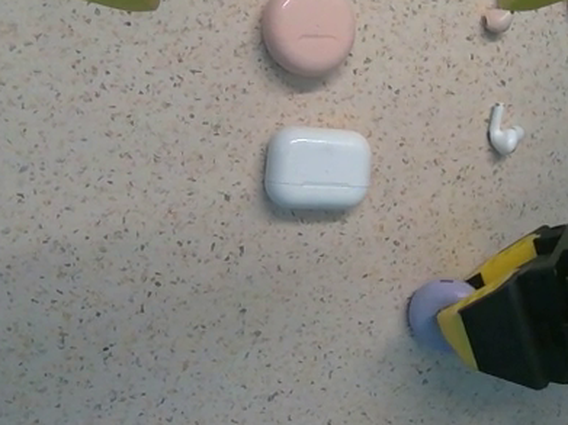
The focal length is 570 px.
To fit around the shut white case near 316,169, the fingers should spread 5.7 cm.
